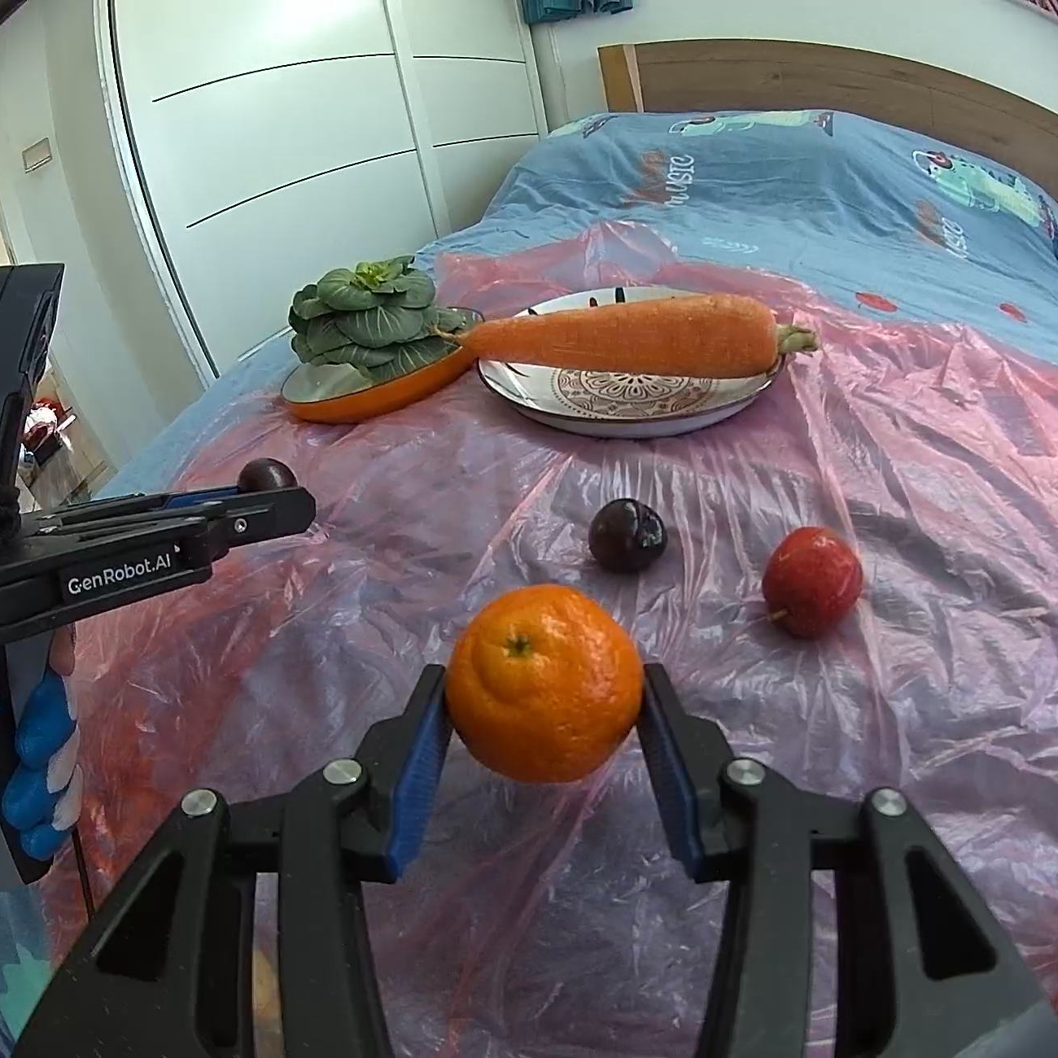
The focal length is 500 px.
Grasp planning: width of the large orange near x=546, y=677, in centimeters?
Approximately 4.0 centimeters
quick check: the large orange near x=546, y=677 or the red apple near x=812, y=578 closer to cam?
The large orange
